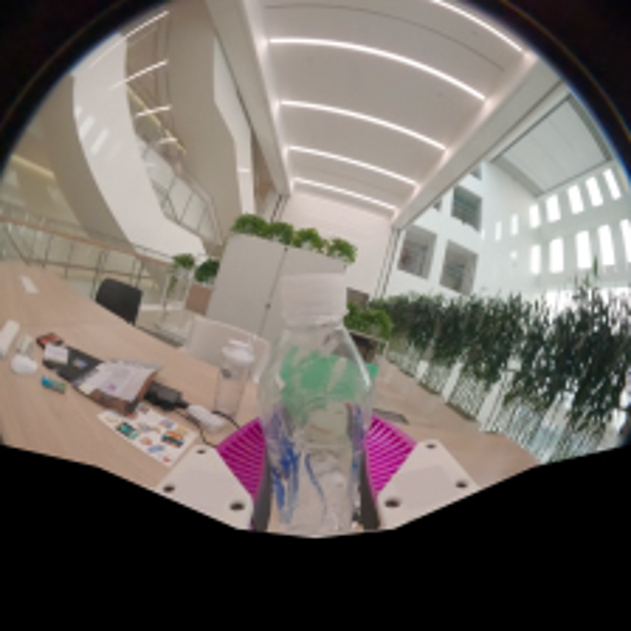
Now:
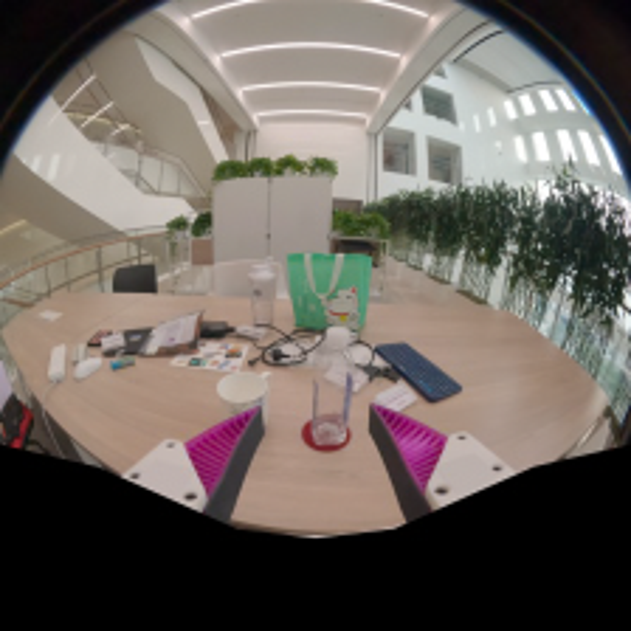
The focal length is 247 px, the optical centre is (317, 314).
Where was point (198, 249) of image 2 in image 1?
[195, 294]
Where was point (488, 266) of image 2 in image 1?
[485, 382]
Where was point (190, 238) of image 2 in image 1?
[191, 280]
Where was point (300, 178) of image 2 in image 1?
[315, 255]
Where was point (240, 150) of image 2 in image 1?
[268, 212]
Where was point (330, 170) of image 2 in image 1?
[348, 256]
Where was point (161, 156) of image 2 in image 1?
[194, 187]
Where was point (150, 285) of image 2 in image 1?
[131, 312]
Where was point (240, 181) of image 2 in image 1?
[257, 240]
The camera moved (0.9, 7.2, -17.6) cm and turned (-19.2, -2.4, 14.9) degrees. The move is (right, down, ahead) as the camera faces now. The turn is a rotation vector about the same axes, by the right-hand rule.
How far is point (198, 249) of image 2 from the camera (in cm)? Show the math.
Same point in image 1: (195, 294)
Lens distortion: too large to triangulate
Depth by eye ≈ 315.7 cm
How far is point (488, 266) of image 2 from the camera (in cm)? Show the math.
Same point in image 1: (485, 382)
Lens distortion: too large to triangulate
Depth by eye ≈ 239.9 cm
